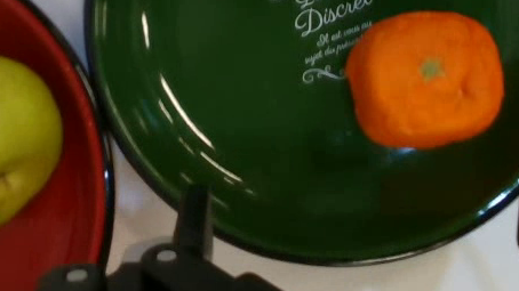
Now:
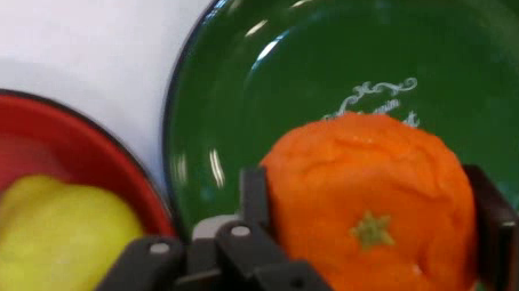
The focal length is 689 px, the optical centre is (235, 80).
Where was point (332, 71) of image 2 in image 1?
out of view
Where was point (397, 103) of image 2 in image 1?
out of view
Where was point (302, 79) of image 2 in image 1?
out of view
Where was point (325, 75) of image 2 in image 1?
out of view
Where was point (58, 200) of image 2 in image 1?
out of view
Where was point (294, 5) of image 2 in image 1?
out of view
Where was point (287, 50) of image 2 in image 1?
out of view
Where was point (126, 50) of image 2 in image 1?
out of view
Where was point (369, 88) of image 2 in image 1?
out of view
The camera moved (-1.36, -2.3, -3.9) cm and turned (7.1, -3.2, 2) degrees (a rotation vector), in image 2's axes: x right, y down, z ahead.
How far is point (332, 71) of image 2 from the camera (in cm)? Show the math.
Match in image 1: out of view, so can't triangulate
Estimated depth ≈ 38.1 cm
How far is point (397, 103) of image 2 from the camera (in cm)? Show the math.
Match in image 1: out of view, so can't triangulate
Estimated depth ≈ 37.3 cm
